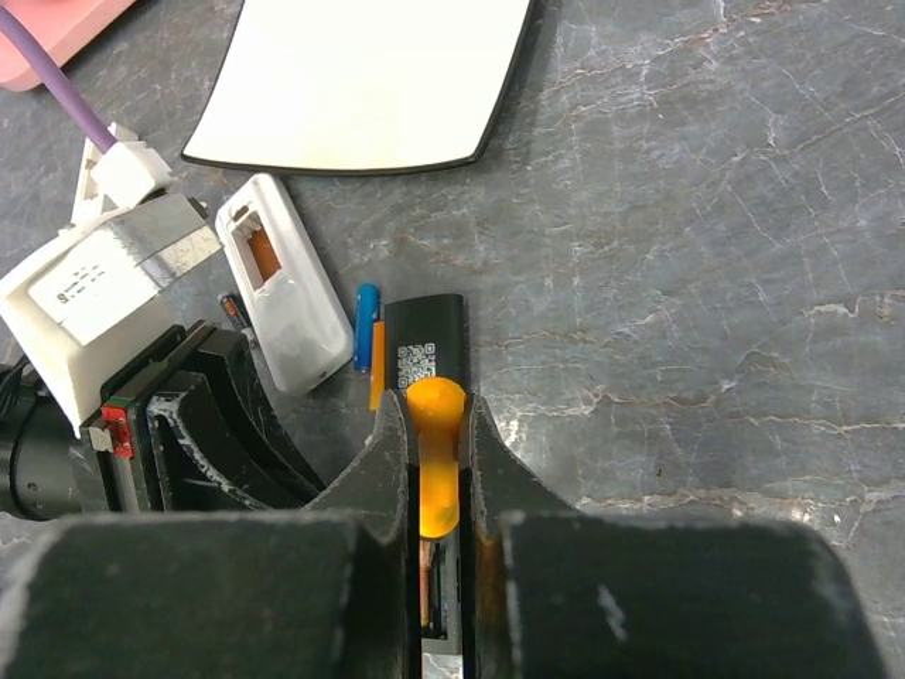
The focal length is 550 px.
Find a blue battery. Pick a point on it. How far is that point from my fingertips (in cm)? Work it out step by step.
Where the fingertips would meet: pixel (441, 408), depth ~ 14.9 cm
Blue battery: pixel (369, 296), depth ~ 27.3 cm
Forward = object depth - fingertip depth = 27.3 - 14.9 = 12.4 cm
Right of the fingertips ~ -3.7 cm
Down from the fingertips ~ -4.0 cm
Straight-line distance = sqrt(forward**2 + right**2 + down**2) = sqrt(12.4**2 + (-3.7)**2 + (-4.0)**2) = 13.5 cm
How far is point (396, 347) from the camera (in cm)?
25.1
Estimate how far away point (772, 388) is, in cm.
19.5
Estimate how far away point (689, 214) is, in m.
0.220
